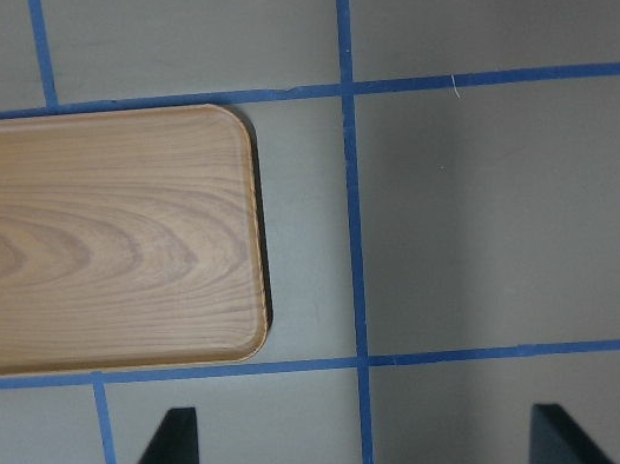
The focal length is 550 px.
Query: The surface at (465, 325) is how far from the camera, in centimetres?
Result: Roughly 48.5 cm.
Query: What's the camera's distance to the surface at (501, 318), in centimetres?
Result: Roughly 48.2 cm.
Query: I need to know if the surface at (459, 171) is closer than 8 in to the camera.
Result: No.
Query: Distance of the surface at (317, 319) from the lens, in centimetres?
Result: Roughly 48.7 cm.
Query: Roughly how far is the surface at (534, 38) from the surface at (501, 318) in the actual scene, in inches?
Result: Roughly 9.4 in.
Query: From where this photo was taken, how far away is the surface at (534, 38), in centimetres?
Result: Roughly 42.8 cm.
